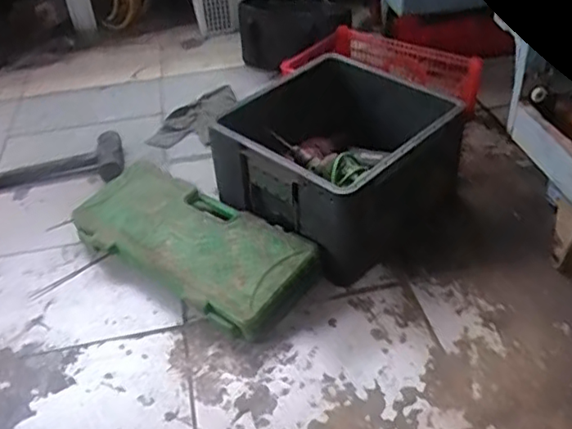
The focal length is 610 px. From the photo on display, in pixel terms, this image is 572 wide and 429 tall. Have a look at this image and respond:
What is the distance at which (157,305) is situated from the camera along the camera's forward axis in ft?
3.569

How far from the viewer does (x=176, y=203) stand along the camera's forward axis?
1166mm

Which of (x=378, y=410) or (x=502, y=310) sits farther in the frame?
(x=502, y=310)

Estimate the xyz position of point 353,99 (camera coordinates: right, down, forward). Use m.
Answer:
(0.141, -0.242, 1.275)

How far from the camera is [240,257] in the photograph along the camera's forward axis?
42.12 inches

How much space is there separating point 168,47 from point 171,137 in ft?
1.525

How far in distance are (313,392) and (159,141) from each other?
2.529 feet

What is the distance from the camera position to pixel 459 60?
1614mm

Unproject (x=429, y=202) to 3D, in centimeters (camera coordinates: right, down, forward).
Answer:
(27.0, -2.2, 114.2)

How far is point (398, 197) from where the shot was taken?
3.510ft

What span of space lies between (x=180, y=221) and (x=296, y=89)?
14.04 inches

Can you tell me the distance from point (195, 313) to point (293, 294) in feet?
0.563

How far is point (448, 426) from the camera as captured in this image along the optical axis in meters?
0.872

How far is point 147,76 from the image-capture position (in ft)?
5.694

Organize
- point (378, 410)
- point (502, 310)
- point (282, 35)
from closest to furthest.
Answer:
point (378, 410) < point (502, 310) < point (282, 35)

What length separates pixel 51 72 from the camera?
1.722 meters

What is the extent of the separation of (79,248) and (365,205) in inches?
23.01

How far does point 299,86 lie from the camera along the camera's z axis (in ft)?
4.031

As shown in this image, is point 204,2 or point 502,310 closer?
point 502,310

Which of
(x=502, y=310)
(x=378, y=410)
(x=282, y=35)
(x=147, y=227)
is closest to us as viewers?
(x=378, y=410)

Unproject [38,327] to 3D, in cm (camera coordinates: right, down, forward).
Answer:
(-43.8, 19.9, 107.4)

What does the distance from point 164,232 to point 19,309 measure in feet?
0.991

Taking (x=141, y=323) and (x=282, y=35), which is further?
(x=282, y=35)
